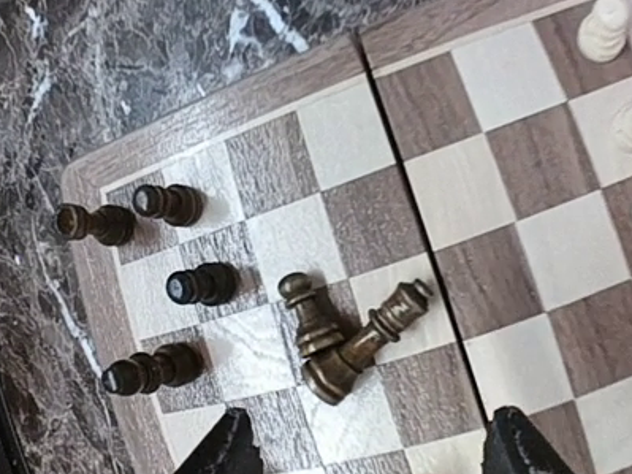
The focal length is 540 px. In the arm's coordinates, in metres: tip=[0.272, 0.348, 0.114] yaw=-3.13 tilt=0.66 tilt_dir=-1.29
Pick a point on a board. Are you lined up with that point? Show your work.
Board: at (482, 111)
Going straight down, the gripper lands at: (421, 363)
Error right in the picture ≈ 0.022 m
Error up in the picture ≈ 0.082 m
Picture right, in the arm's axes = (cos(yaw), sin(yaw)) = (cos(-3.13), sin(-3.13)) = (-1.000, -0.012)
Picture up, in the arm's axes = (-sin(yaw), cos(yaw)) = (0.012, -1.000)
Move = error right × picture right + error up × picture up = 0.022 × (-1.000, -0.012) + 0.082 × (0.012, -1.000) = (-0.021, -0.082) m
Target = tip + move = (0.272, 0.348) + (-0.021, -0.082) = (0.251, 0.266) m
Distance to move = √((-0.021)² + (-0.082)²) = 0.085 m
Lined up (within 0.02 m)? 0.085 ≥ 0.02, so no
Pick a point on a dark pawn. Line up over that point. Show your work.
Dark pawn: at (171, 365)
Going straight down, the gripper lands at: (421, 363)
Error right in the picture ≈ -0.086 m
Error up in the picture ≈ -0.004 m
Picture right, in the arm's axes = (cos(yaw), sin(yaw)) = (cos(-3.13), sin(-3.13)) = (-1.000, -0.012)
Picture up, in the arm's axes = (-sin(yaw), cos(yaw)) = (0.012, -1.000)
Move = error right × picture right + error up × picture up = -0.086 × (-1.000, -0.012) + (-0.004) × (0.012, -1.000) = (0.086, 0.005) m
Target = tip + move = (0.272, 0.348) + (0.086, 0.005) = (0.358, 0.353) m
Distance to move = √(0.086² + 0.005²) = 0.086 m
Already lined up (within 0.02 m)? 0.086 ≥ 0.02, so no
